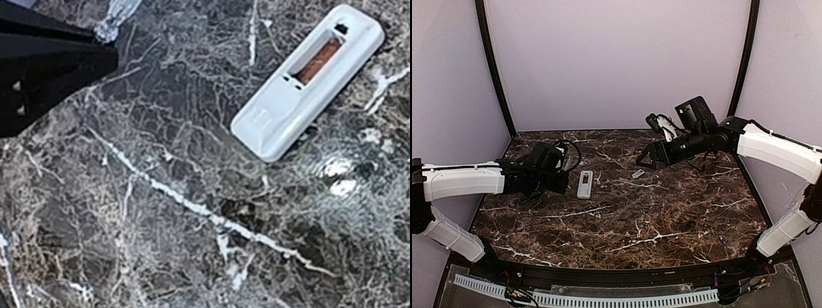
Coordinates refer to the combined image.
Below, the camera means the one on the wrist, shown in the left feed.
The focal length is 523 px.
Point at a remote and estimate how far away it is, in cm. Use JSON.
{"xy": [287, 105], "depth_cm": 36.9}
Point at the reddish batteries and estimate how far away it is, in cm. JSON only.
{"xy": [320, 60], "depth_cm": 37.7}
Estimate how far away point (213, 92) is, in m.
0.428
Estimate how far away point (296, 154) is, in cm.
37.7
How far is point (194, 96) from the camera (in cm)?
43.5
